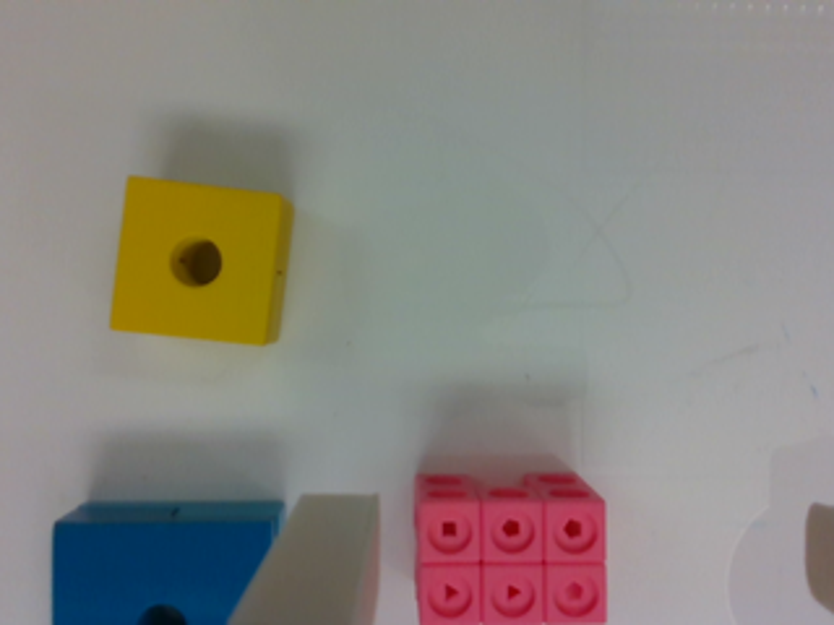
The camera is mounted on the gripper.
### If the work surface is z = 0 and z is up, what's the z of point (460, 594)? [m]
0.038 meters.

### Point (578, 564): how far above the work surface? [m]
0.039 meters.

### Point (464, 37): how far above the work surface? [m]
0.000 meters.

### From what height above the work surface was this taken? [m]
0.280 meters.

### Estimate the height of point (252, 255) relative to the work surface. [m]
0.027 meters.

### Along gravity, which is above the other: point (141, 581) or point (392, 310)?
Point (141, 581).

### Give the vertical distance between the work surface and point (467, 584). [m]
0.039 meters.

